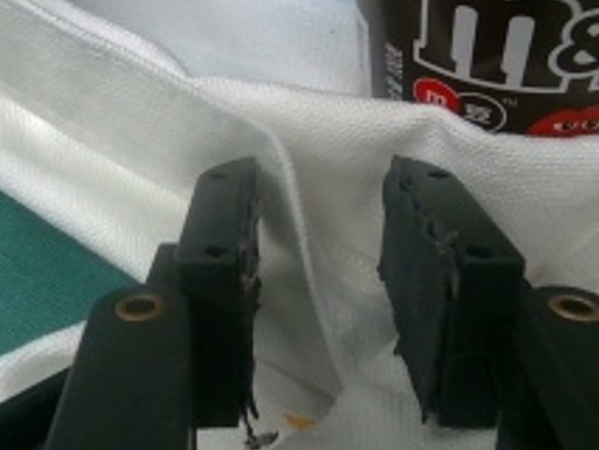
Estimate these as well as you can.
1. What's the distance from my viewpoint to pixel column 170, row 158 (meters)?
Approximately 0.101 meters
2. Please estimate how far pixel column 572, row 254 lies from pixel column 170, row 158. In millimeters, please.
Approximately 64 millimeters
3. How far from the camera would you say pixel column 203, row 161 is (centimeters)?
Approximately 9.6 centimeters
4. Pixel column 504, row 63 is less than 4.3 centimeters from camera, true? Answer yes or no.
No
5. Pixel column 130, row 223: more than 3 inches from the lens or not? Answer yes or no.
Yes
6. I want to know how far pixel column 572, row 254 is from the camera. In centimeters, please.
Approximately 9.2 centimeters
